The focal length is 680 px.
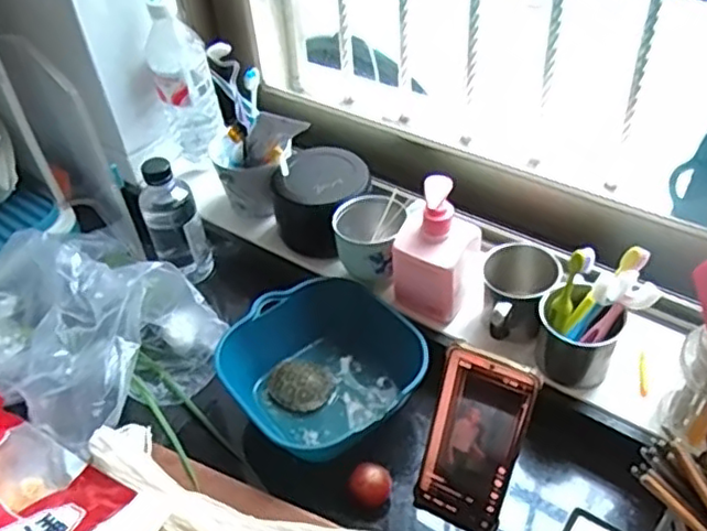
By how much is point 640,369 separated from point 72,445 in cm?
55.1

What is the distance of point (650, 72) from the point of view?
759 mm

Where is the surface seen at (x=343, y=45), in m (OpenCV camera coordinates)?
(-0.015, -0.324, 1.008)

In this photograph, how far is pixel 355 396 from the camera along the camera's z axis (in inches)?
27.50

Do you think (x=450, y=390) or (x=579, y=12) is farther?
(x=579, y=12)

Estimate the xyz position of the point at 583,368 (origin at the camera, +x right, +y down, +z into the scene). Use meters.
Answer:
(0.213, 0.095, 0.634)

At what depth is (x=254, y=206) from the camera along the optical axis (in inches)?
32.81

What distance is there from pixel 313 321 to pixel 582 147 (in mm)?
413

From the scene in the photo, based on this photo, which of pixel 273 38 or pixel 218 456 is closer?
pixel 218 456

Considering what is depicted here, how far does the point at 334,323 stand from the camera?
73.0 cm

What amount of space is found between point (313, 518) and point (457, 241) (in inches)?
11.24

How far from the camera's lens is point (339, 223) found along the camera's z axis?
2.387ft

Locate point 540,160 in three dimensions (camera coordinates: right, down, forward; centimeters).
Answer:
(24.8, -13.9, 90.6)

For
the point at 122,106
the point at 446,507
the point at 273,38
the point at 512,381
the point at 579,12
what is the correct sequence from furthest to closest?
the point at 273,38 → the point at 122,106 → the point at 579,12 → the point at 446,507 → the point at 512,381

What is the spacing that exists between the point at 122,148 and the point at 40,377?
335mm

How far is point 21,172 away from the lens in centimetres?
89.8

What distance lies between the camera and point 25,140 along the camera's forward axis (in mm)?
863

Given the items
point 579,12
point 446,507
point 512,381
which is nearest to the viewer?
point 512,381

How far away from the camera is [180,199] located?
0.78 meters

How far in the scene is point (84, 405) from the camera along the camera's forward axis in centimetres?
66.2

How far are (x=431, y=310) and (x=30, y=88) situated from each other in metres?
0.56

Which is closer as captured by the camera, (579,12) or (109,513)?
(109,513)

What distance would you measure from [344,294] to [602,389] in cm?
27.1
